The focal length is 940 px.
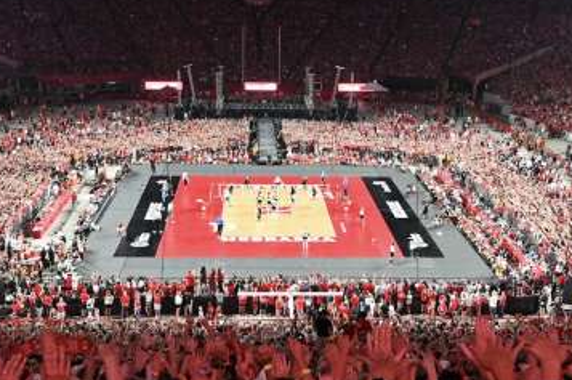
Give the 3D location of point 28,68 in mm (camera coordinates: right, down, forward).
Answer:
(-18542, -8739, 68711)

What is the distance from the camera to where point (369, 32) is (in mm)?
75699

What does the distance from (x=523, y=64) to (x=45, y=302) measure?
52.2m

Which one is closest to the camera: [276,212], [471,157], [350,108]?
[276,212]

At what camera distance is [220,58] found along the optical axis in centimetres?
7219

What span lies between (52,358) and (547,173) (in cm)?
3808

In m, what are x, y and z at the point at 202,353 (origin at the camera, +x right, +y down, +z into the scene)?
(-0.96, 1.89, 10.90)

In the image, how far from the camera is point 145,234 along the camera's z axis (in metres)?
35.2

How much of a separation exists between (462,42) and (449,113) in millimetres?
13594

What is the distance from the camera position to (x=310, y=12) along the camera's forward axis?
258 feet

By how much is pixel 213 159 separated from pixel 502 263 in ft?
74.3

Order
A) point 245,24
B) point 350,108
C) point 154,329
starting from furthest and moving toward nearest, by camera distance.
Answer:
point 245,24
point 350,108
point 154,329

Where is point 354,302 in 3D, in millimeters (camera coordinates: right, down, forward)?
(1864, 3034, 25408)

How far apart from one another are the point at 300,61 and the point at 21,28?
2148 centimetres

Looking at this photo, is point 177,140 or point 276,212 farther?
point 177,140

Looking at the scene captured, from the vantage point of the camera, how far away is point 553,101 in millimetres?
59189

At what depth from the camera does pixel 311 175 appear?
46376mm

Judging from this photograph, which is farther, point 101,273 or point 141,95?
point 141,95

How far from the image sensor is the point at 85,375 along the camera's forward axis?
356 inches

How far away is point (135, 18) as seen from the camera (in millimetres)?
75978

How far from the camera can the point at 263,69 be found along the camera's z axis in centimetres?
7202

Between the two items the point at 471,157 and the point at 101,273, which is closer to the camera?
the point at 101,273

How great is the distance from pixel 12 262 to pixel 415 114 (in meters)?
36.5
